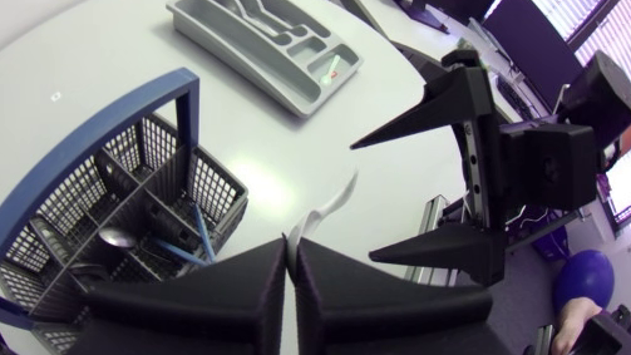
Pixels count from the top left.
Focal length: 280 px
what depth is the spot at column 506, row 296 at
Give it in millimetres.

1573 millimetres

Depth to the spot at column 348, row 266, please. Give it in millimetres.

70 millimetres

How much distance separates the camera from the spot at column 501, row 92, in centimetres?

121.2 centimetres

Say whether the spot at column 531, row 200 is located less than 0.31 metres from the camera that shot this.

Yes

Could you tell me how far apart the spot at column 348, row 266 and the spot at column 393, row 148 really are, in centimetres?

50.9 centimetres

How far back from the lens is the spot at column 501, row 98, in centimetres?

116.6 centimetres

